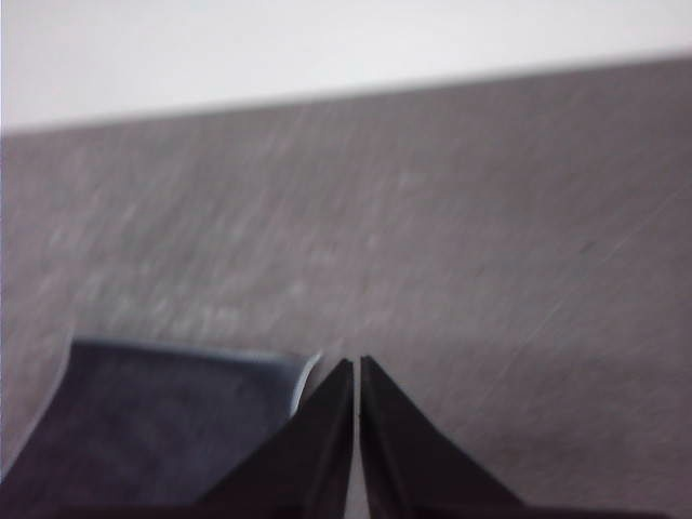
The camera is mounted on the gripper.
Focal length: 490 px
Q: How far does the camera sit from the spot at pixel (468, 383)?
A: The depth is 0.358 metres.
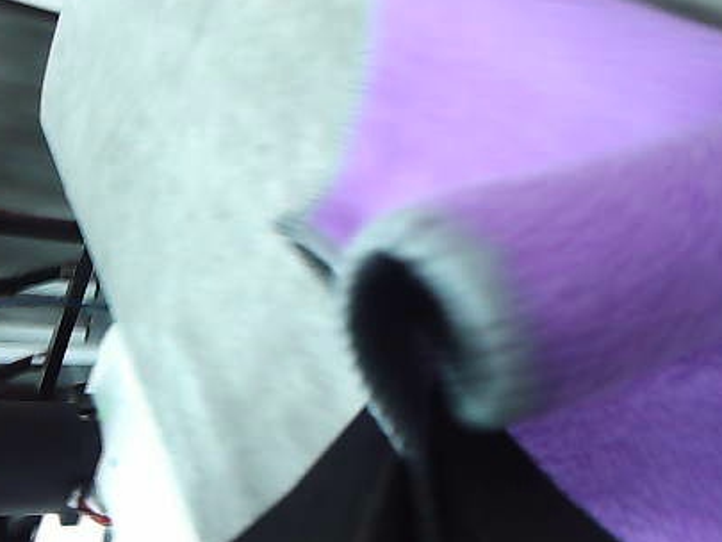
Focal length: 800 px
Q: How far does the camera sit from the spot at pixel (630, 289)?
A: The depth is 0.098 metres.
